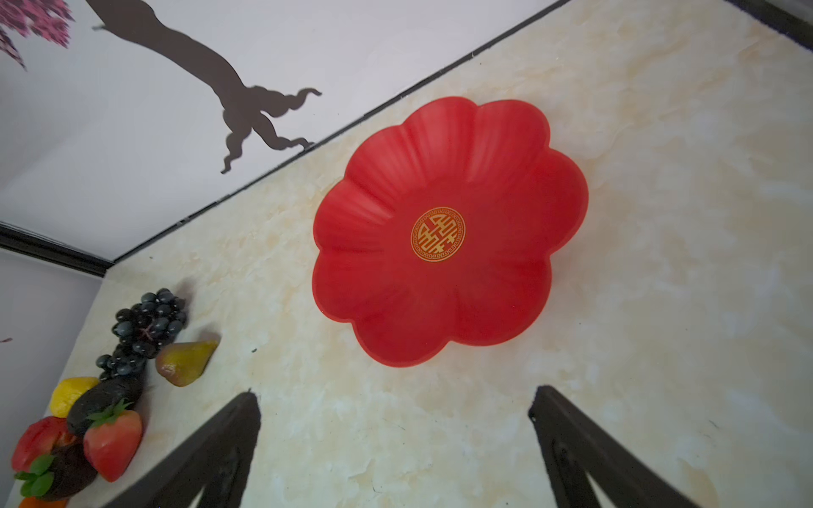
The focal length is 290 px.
Q: Determine how far the end effector tips are from the red flower-shaped fruit bowl located at (382, 282). Tell me briefly.
A: It's 8.1 in.
